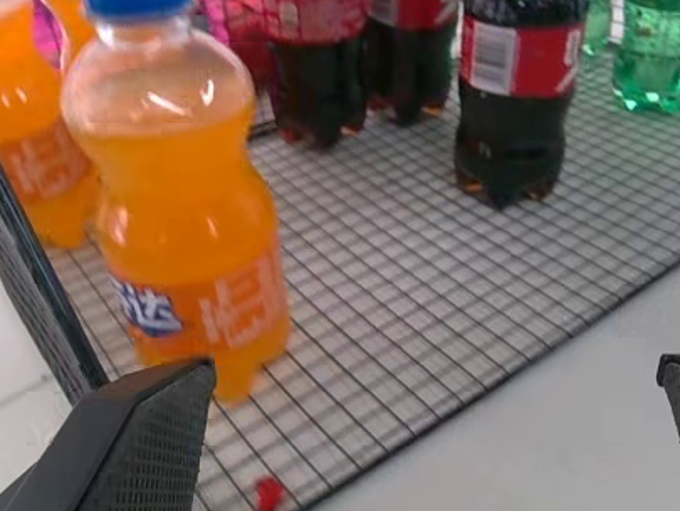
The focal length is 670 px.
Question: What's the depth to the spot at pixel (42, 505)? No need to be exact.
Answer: Its depth is about 63 mm.

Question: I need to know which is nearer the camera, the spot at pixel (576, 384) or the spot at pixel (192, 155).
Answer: The spot at pixel (192, 155) is in front.

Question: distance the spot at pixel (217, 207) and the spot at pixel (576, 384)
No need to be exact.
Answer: roughly 158 mm

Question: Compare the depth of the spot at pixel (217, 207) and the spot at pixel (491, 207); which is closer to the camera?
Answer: The spot at pixel (217, 207), it seems.

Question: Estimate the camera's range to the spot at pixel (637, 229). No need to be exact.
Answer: Close to 348 mm.

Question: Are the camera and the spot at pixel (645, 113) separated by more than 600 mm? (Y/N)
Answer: N.

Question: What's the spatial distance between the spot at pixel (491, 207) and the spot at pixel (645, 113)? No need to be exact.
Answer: Best guess: 168 mm.

